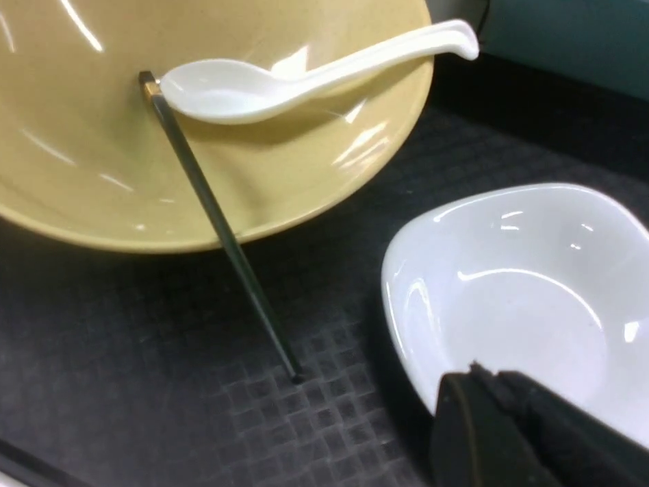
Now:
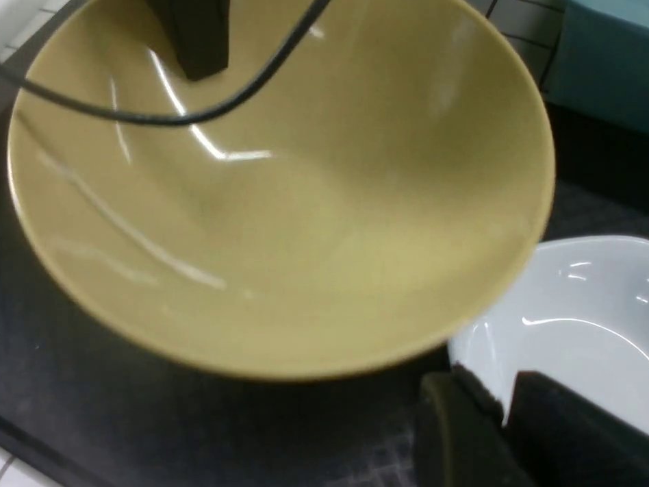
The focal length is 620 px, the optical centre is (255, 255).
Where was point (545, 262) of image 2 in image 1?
[476, 215]
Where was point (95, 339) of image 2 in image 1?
[30, 320]
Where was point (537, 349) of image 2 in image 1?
[475, 303]
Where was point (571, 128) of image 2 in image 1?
[507, 79]
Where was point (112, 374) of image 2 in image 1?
[50, 355]
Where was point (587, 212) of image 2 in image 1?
[524, 163]
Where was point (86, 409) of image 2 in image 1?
[24, 392]
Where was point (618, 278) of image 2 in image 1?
[552, 226]
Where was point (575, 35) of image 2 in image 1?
out of view
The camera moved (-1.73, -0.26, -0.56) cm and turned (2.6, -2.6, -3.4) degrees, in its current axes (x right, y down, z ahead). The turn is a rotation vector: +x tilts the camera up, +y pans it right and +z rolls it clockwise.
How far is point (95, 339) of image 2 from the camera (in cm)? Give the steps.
Same point in image 1: (30, 320)
Lens distortion: small
With the camera's turn undone = (30, 320) rotated by (-2.6, 2.6, 3.4) degrees = (56, 335)
Shift in x = 56 - 95 = -39 px
Pixels from centre = 56 - 255 = -199 px
Depth = (focal length * move right - pixels from centre * move ahead) / shift = (620 * (-1.73) - (-199) * (-0.56)) / (-39) = (-1072.6 - 111.44) / (-39) = -1184.04 / (-39) = 30.4 cm
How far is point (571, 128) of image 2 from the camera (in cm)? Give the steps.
Same point in image 1: (507, 79)
Lens distortion: small
With the camera's turn undone = (507, 79) rotated by (-2.6, 2.6, 3.4) degrees = (547, 122)
Shift in x = 547 - 571 = -24 px
Pixels from centre = 547 - 255 = 292 px
Depth = (focal length * move right - pixels from centre * move ahead) / shift = (620 * (-1.73) - 292 * (-0.56)) / (-24) = (-1072.6 - (-163.52)) / (-24) = -909.08 / (-24) = 37.9 cm
